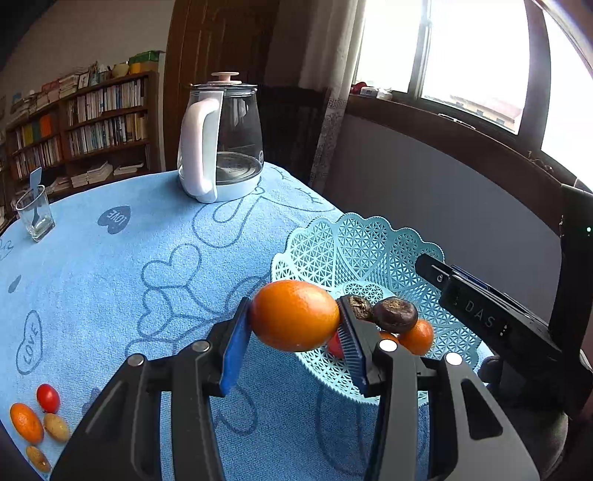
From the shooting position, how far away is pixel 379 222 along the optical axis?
0.880ft

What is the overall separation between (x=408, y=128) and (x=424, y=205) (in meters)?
0.30

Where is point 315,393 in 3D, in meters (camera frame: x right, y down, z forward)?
(0.017, 0.120, 0.155)

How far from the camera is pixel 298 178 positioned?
1.23 meters

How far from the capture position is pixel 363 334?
0.281 ft

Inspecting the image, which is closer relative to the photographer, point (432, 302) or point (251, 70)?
point (432, 302)

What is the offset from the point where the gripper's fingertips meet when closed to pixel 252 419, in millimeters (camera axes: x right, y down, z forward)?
(-30, 96, 0)

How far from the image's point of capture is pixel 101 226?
25.7 cm

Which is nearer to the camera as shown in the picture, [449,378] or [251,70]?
[449,378]

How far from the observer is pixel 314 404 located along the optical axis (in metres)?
0.15

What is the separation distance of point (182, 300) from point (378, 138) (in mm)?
937

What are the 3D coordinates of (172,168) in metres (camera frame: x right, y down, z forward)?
(-1.045, -0.653, 1.691)

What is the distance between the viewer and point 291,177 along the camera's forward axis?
47.4cm

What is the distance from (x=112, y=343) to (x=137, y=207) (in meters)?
0.24

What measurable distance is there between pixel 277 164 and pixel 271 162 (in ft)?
0.20

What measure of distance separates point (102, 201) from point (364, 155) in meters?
0.98

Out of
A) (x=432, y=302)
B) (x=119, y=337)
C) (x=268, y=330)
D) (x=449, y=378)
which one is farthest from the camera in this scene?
(x=432, y=302)

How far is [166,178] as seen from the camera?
390 mm

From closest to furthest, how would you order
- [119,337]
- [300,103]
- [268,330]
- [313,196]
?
[268,330]
[119,337]
[313,196]
[300,103]

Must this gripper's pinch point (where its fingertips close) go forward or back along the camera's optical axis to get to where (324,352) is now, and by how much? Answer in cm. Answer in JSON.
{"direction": "forward", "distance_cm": 4.6}

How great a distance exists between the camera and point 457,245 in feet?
1.91

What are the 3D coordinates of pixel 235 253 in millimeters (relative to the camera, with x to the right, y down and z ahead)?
(-69, 11, 264)

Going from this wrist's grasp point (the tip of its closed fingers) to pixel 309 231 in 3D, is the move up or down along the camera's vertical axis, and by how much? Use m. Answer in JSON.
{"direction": "up", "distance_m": 0.048}

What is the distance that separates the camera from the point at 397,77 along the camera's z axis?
0.78m

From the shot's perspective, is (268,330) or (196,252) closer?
(268,330)

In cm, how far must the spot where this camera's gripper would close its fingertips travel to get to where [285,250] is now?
8.7

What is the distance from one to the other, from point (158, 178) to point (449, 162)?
31.21 inches
